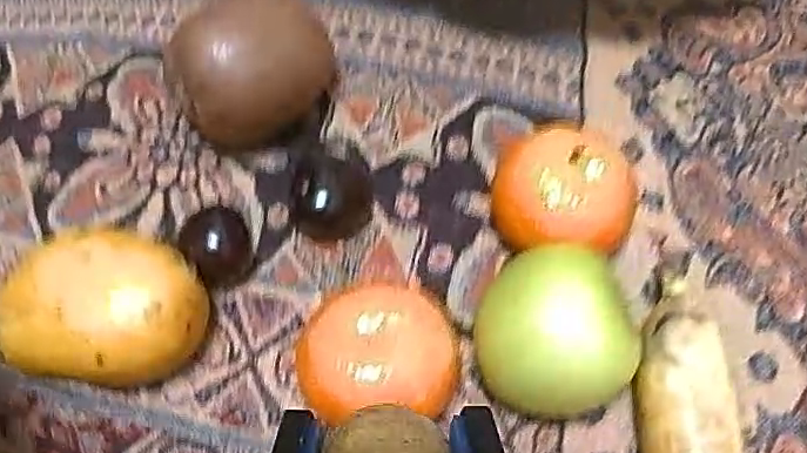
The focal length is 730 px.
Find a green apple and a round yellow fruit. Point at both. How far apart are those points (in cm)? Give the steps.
Green apple: pixel (552, 335), depth ≈ 18.6 cm
Round yellow fruit: pixel (109, 309), depth ≈ 20.2 cm
Difference in the image plane ≈ 12.5 cm
Depth difference = 20.2 − 18.6 = 1.6 cm
Distance = √(difference in the image plane² + depth difference²) = √(12.5² + 1.6²) = 12.6 cm
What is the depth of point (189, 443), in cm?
21.3
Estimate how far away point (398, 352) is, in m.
0.191
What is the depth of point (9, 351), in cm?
21.5
